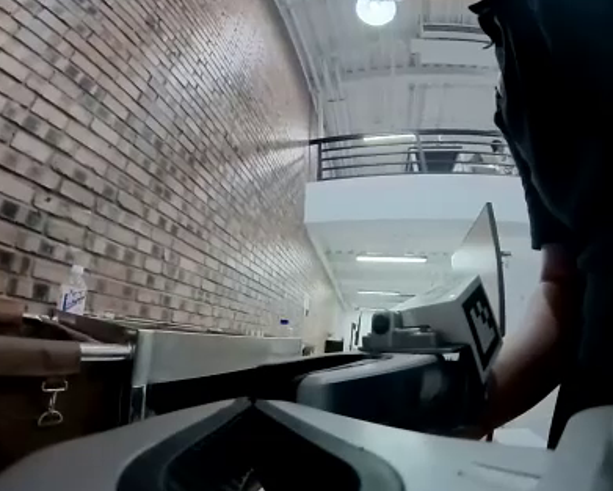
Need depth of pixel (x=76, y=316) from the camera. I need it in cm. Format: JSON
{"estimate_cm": 32.0}
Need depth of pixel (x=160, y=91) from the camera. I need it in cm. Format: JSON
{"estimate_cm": 84.4}
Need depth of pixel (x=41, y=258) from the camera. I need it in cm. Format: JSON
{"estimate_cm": 38.0}
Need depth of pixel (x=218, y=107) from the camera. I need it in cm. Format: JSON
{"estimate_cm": 130.2}
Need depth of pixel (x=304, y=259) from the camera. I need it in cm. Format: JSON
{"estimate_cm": 318.5}
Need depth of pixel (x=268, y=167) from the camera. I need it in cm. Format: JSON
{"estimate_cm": 203.6}
